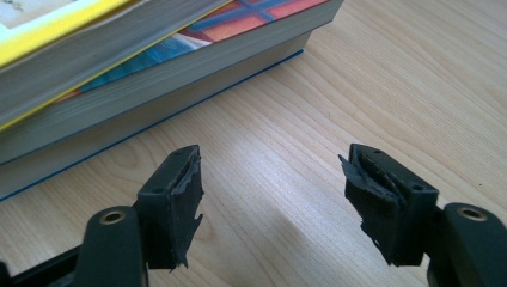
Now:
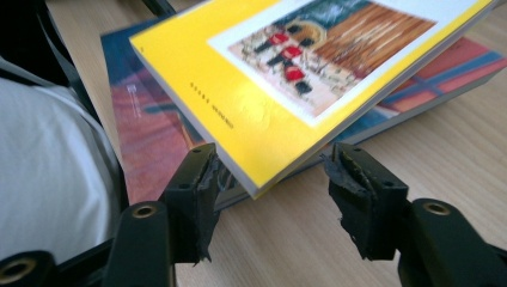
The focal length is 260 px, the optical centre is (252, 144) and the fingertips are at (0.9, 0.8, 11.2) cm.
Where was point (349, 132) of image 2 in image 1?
[125, 69]
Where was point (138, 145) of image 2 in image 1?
out of view
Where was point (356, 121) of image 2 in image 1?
[140, 54]
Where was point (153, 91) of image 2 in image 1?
out of view
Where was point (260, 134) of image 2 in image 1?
out of view
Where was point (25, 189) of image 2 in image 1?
out of view
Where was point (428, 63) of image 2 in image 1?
out of view
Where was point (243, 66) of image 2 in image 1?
out of view
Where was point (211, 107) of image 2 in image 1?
out of view
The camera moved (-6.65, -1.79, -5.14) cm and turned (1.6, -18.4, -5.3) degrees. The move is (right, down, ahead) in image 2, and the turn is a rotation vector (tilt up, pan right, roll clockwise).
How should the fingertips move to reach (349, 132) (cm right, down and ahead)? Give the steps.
In image 1: (125, 69)
Lens distortion: small
Corrected for the turn = (125, 69) rotated by (-1.6, 18.4, 5.3) degrees = (224, 77)
Disparity in x = 224 - 349 = -125 px
Pixels from centre = 224 - 252 = -28 px
Depth = (focal length * move right - pixels from centre * move ahead) / disparity = (260 * (-6.65) - (-28) * (-5.14)) / (-125) = (-1729 - 143.92) / (-125) = -1872.92 / (-125) = 15.0 cm
Right of the camera = (x - centre x) * depth / focal length = (349 - 252) * 15.0 / 260 = 5.6 cm
Down from the camera = (y - centre y) * depth / focal length = (132 - 144) * 15.0 / 260 = -0.7 cm
Offset = (right, down, depth) - fingertips = (5.6, -0.7, 15.0) - (0.9, 0.8, 11.2) = (4.7, -1.5, 3.8) cm
Between the fingers? no
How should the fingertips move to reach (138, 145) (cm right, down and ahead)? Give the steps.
In image 1: out of view, so can't triangulate
Depth ~ 14.7 cm
Right of the camera = (x - centre x) * depth / focal length = (138 - 252) * 14.7 / 260 = -6.4 cm
Down from the camera = (y - centre y) * depth / focal length = (145 - 144) * 14.7 / 260 = 0.1 cm
Offset = (right, down, depth) - fingertips = (-6.4, 0.1, 14.7) - (0.9, 0.8, 11.2) = (-7.3, -0.7, 3.5) cm
Between the fingers? no
